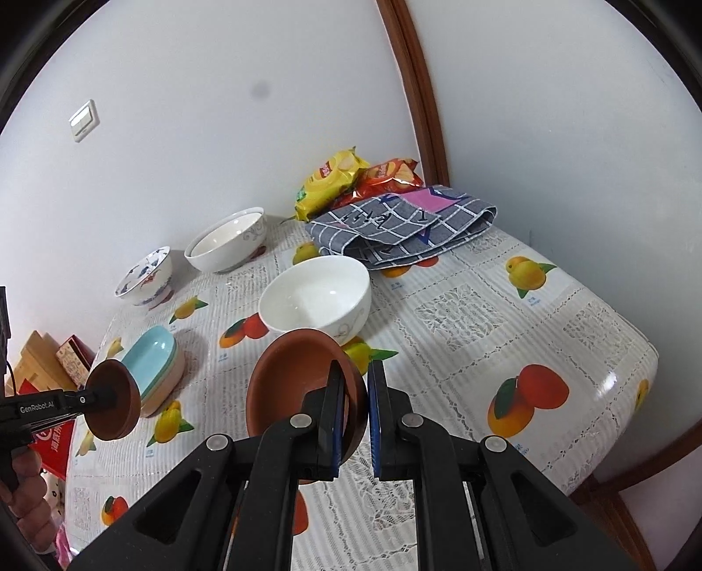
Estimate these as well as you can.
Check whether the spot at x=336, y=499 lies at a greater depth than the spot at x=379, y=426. yes
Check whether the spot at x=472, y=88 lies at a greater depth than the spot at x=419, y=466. yes
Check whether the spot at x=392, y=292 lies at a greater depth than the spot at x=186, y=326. no
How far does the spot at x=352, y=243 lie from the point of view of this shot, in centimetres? 39.0 cm
